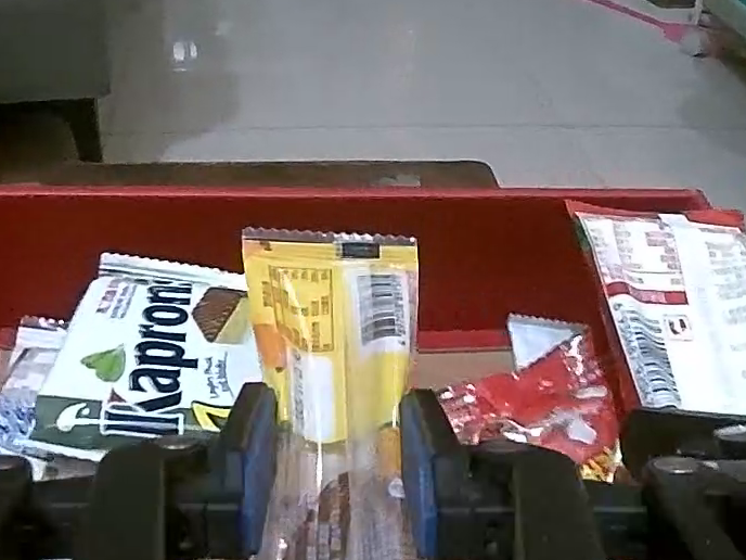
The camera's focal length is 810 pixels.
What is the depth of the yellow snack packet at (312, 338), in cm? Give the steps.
True size ~ 3.3 cm
Edges: (257, 336), (413, 343)
Size in the image = sqrt((413 - 257)**2 + (343 - 336)**2) = 156 px
Depth = focal length * true size / size in the image = 810 * 3.3 / 156 = 17.1 cm
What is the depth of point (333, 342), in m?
0.17
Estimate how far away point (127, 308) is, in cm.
20.1
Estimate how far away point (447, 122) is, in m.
1.06
